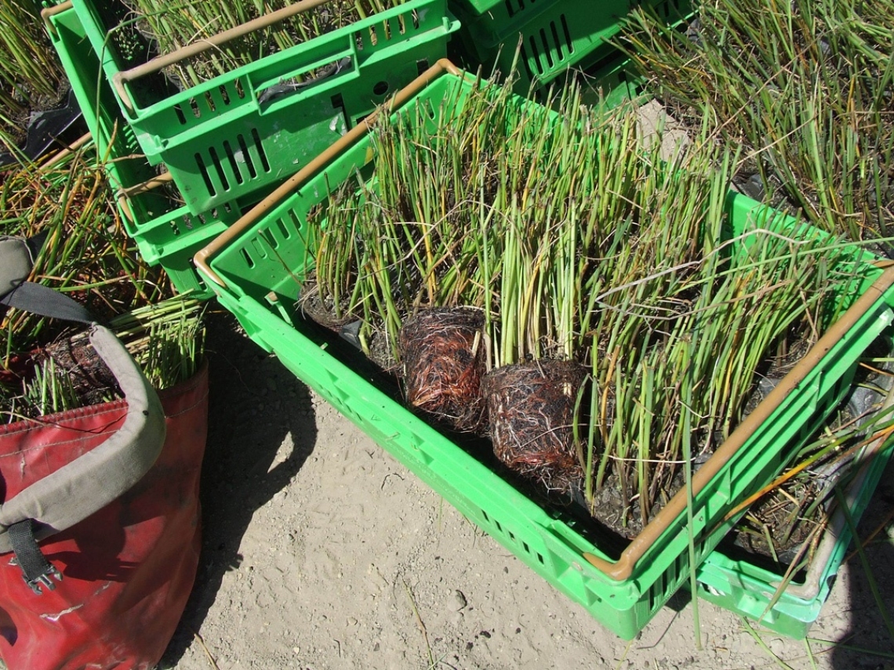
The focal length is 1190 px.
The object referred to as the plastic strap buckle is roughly 2.2 inches long.
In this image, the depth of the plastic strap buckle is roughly 34.8 inches.
